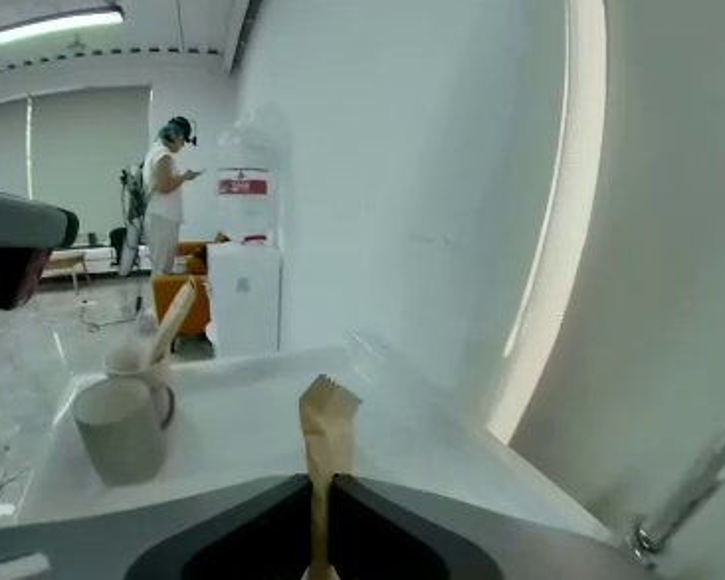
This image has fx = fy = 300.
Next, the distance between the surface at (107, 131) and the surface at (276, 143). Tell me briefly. From the surface at (107, 131) to the surface at (276, 143) it is 377.9 cm.
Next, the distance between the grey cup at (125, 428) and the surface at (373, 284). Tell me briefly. From the grey cup at (125, 428) to the surface at (373, 284) it is 45.9 cm.
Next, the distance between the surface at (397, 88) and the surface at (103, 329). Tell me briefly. From the surface at (397, 88) to the surface at (103, 329) it is 284.1 cm.
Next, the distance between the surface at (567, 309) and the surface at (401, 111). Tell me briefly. From the surface at (567, 309) to the surface at (401, 111) it is 40.1 cm.
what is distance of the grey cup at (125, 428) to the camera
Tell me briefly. Measured from the camera, the grey cup at (125, 428) is 20.7 cm away.
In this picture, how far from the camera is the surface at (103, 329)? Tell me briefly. In camera coordinates, the surface at (103, 329) has a depth of 201.9 cm.
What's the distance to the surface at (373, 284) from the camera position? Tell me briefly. The surface at (373, 284) appears at a camera distance of 57.3 cm.
